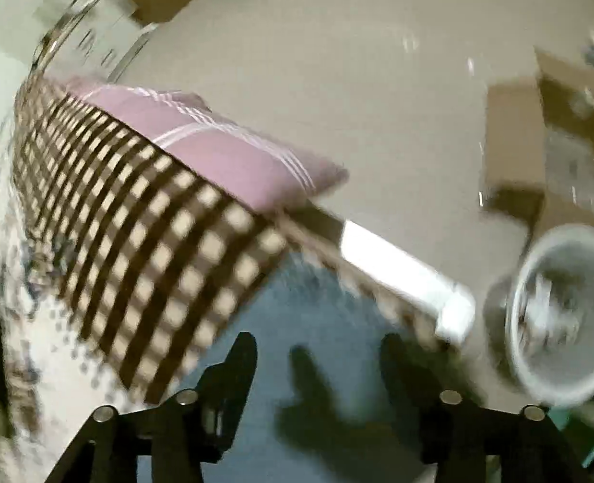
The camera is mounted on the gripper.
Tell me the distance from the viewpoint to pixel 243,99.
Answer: Depth: 89.3 cm.
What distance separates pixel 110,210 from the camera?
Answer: Looks like 22.4 cm.
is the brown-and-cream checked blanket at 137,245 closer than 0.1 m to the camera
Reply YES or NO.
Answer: NO
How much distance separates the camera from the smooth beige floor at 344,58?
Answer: The depth is 80.5 cm.
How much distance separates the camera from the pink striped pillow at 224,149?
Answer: About 24.8 cm from the camera.
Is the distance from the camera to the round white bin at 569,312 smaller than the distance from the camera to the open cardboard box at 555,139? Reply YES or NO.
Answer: YES
